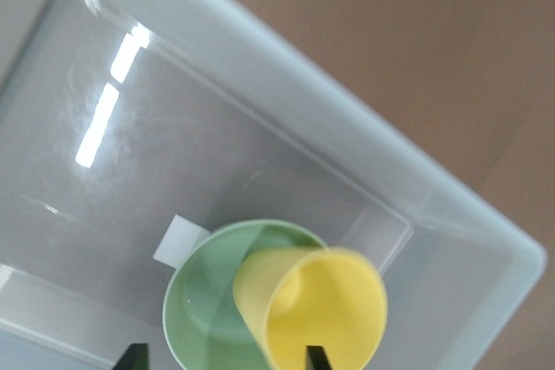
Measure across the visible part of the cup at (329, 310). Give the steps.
Real size ≈ 8.1 cm
Edges: (248, 327), (386, 299)
Size in the image = √((386 - 248)² + (327 - 299)²) = 141 px
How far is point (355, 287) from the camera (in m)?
0.228
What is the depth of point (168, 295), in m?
0.235
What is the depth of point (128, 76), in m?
0.231
